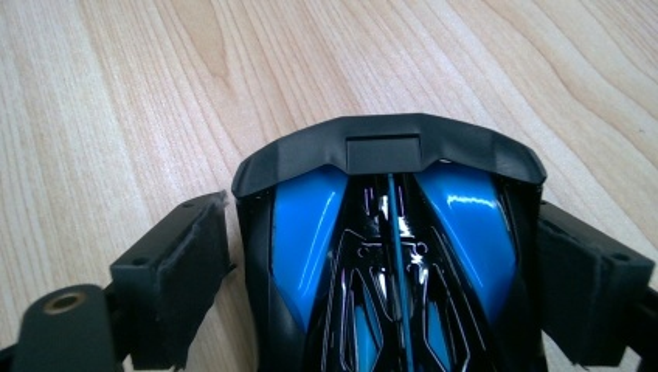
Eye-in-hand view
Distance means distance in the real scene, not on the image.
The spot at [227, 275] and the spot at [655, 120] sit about 15 cm from each other.
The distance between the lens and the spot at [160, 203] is 11 cm.
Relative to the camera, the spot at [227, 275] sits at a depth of 9 cm.
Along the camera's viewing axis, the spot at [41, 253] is 10 cm out.
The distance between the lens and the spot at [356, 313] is 7 cm.
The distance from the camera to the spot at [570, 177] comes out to 11 cm.
